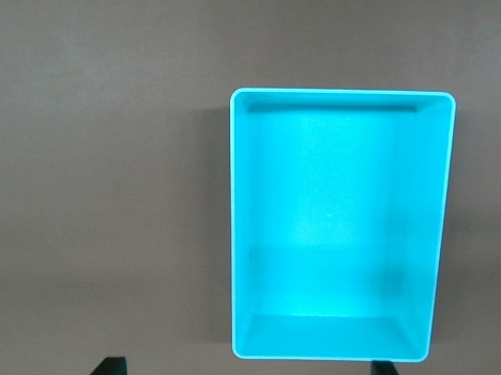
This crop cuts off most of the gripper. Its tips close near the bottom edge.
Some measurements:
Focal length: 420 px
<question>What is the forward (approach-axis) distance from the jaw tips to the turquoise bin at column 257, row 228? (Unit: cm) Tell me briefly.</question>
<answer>About 39.3 centimeters, forward only.</answer>
